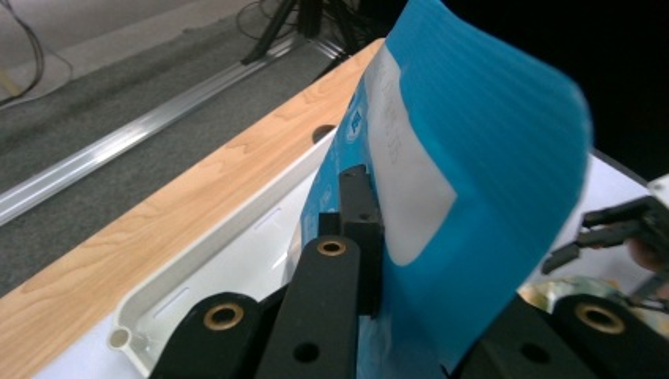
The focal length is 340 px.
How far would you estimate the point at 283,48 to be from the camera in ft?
5.067

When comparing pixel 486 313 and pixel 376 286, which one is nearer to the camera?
pixel 486 313

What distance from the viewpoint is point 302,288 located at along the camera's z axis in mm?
62

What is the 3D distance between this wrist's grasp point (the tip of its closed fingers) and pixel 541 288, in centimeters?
28.9

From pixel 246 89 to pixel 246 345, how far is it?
4.711 ft

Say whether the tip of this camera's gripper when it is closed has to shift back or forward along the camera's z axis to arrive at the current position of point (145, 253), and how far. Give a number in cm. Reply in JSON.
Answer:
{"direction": "forward", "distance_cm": 22.5}

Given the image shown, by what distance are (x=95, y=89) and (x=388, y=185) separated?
1525 millimetres

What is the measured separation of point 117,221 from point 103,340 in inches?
4.74

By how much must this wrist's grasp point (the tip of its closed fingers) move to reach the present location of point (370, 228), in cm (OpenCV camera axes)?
(-0.1, 0.7, -2.8)

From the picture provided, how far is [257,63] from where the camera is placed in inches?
57.48

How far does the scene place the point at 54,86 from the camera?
4.056ft

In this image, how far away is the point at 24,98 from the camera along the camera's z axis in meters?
1.191

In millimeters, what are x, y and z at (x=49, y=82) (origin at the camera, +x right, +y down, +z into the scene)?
(-1037, -389, 1238)

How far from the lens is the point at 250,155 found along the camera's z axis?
0.419m

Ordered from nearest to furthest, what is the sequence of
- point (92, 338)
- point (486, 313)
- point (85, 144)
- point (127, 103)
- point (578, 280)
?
point (486, 313)
point (92, 338)
point (578, 280)
point (85, 144)
point (127, 103)

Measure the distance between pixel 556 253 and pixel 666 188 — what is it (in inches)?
4.08

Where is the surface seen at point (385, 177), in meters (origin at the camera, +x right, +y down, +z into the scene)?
(0.014, -0.003, 0.092)

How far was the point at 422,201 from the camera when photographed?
0.241 feet

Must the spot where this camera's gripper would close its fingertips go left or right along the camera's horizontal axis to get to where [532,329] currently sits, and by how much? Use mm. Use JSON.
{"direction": "right", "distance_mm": 22}

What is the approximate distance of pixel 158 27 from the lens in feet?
4.892

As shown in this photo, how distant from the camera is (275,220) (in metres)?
0.355

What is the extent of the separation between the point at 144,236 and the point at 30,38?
1.423m

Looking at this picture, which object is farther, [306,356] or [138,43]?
[138,43]

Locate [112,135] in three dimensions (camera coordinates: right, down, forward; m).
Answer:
(-0.752, -0.185, 1.154)

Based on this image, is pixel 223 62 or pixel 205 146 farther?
pixel 223 62

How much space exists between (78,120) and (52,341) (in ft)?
3.821

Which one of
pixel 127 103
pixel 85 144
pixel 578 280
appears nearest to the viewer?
pixel 578 280
